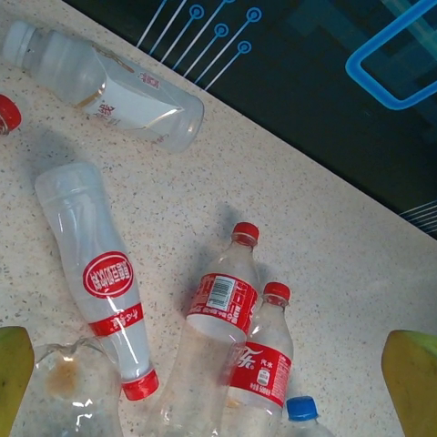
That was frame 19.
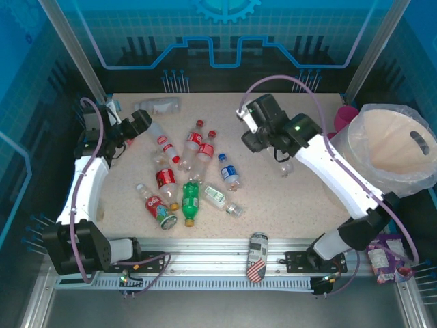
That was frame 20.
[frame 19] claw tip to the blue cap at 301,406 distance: 33.6 cm
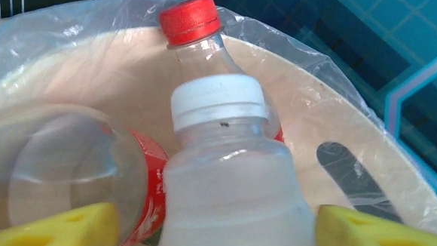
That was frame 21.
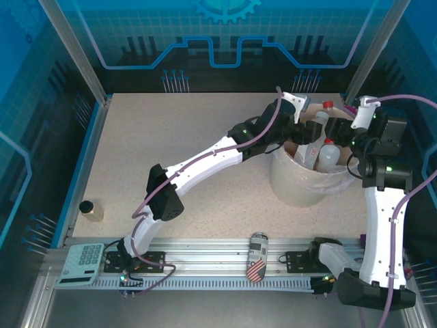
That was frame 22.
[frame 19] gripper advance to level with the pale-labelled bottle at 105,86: 28.9 cm
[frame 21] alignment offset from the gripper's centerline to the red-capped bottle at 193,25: Left 1.1 cm, up 4.5 cm
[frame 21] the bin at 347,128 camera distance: 21.0 cm
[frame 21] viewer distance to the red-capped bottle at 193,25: 14.6 cm
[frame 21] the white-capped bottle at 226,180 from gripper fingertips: 1.3 cm
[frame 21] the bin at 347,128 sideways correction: Right 9.5 cm
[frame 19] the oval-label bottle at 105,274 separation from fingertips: 20.3 cm
